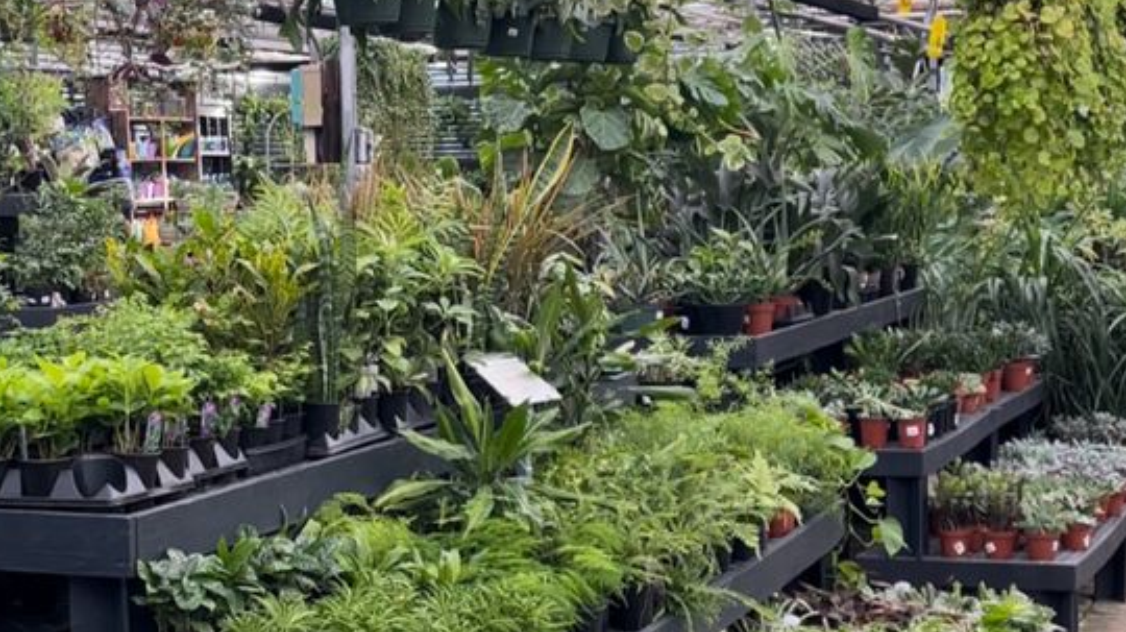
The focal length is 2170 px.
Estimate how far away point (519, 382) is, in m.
4.750
